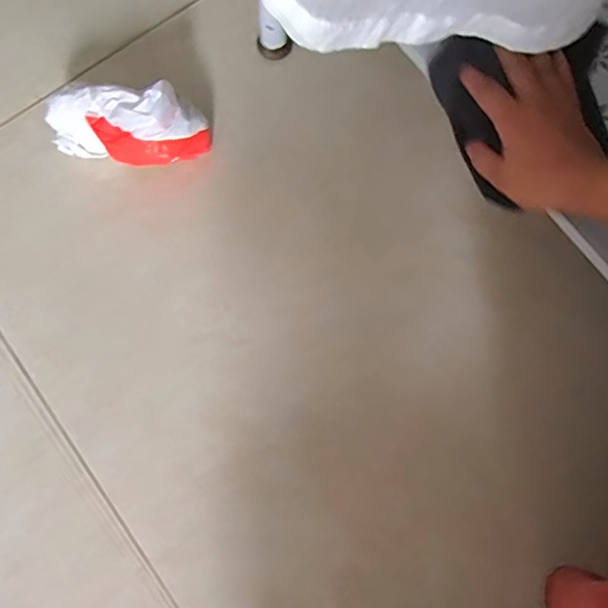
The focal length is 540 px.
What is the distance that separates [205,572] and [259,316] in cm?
23.8

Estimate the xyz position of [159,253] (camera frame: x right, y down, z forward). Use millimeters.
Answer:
(-143, -50, 540)

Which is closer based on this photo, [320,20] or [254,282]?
[320,20]

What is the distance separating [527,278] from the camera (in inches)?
21.06

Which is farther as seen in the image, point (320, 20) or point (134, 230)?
point (134, 230)

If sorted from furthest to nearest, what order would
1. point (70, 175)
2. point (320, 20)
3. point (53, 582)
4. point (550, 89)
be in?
point (70, 175) → point (53, 582) → point (550, 89) → point (320, 20)

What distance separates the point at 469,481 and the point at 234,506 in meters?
0.220

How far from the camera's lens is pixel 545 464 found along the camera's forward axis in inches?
20.01

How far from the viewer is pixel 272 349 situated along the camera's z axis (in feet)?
1.752

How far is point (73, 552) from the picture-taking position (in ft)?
1.587

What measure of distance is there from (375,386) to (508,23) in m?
0.353

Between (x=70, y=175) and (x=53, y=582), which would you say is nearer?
(x=53, y=582)

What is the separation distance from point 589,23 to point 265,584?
47.9cm

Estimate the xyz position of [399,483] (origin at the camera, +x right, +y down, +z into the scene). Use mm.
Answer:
(89, 168, 512)

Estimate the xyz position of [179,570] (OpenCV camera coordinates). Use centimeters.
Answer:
(-11.1, 23.9, 48.8)

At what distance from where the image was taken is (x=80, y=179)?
562mm

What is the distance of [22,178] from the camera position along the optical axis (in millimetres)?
563

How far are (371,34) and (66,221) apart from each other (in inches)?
16.53

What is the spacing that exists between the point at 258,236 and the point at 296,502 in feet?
0.866

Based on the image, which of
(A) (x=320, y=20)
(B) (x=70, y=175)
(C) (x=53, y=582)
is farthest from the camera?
(B) (x=70, y=175)

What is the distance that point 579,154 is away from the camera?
1.243 feet

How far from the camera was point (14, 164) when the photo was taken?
1.857 ft

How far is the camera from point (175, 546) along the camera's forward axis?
49.2 centimetres
